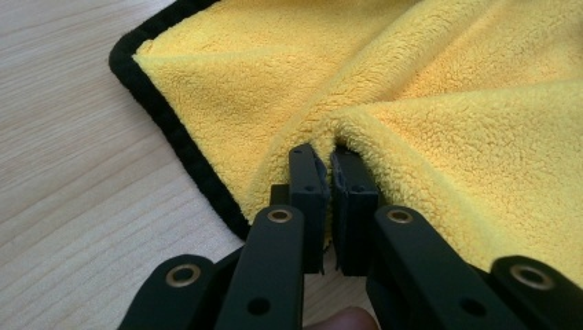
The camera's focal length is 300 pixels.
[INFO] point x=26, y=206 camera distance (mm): 115
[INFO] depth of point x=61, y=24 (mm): 156
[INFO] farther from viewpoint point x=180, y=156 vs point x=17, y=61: point x=17, y=61
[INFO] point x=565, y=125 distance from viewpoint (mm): 114
